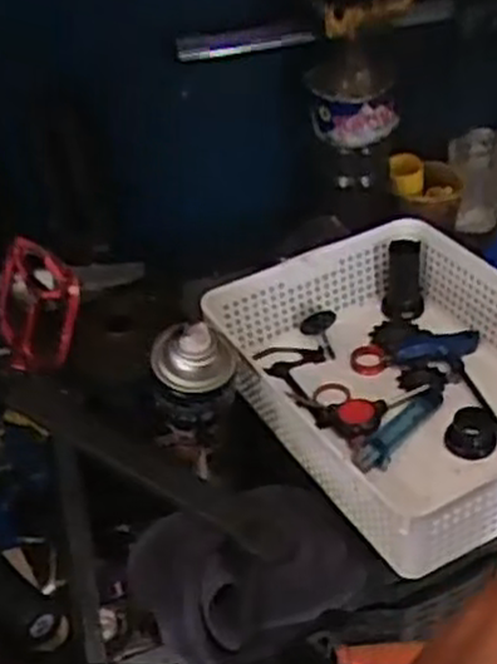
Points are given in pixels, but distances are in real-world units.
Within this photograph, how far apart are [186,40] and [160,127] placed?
91mm

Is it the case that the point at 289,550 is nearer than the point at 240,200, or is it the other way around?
the point at 289,550

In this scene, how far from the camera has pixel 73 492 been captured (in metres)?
0.683

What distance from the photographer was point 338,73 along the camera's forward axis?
0.795m

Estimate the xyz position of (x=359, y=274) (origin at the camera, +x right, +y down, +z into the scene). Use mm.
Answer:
(110, -57, 880)

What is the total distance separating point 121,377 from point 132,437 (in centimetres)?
5.0

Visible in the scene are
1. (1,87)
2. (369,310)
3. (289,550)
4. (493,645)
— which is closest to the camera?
(493,645)

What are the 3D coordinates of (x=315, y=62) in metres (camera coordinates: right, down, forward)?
(0.059, -0.231, 0.791)

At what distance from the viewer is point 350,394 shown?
799mm

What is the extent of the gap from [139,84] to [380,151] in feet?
0.748

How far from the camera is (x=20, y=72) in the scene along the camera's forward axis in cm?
79.1

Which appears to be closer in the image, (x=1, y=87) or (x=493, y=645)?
(x=493, y=645)

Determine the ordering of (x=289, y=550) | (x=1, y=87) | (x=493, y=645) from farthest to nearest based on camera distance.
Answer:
(x=1, y=87)
(x=289, y=550)
(x=493, y=645)

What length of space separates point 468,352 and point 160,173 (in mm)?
337

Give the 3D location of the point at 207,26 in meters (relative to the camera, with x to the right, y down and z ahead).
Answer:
(-0.035, -0.273, 0.838)

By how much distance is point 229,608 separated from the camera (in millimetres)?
619

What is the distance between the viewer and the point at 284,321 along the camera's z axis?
0.863 metres

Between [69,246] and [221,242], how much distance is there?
14.9 cm

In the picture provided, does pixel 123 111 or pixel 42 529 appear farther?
pixel 123 111

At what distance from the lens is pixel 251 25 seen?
82.2 centimetres

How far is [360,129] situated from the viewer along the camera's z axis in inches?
32.21

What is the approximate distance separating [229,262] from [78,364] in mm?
268

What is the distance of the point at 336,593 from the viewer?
64.7 cm
